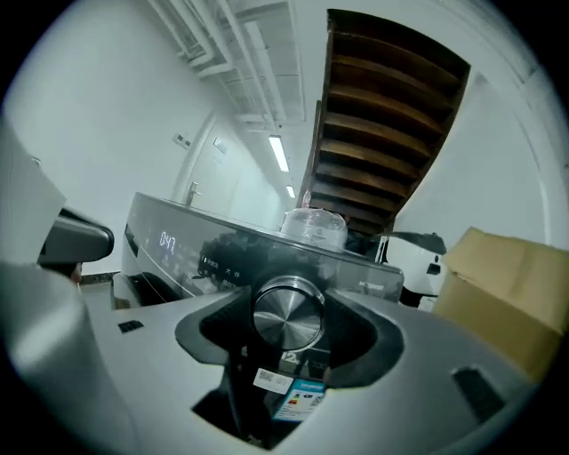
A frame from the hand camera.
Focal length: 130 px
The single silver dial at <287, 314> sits 9 centimeters from the camera.
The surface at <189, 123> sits 107 centimeters from the camera.
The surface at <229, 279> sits 12 centimeters from the camera.
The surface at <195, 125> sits 114 centimeters from the camera.
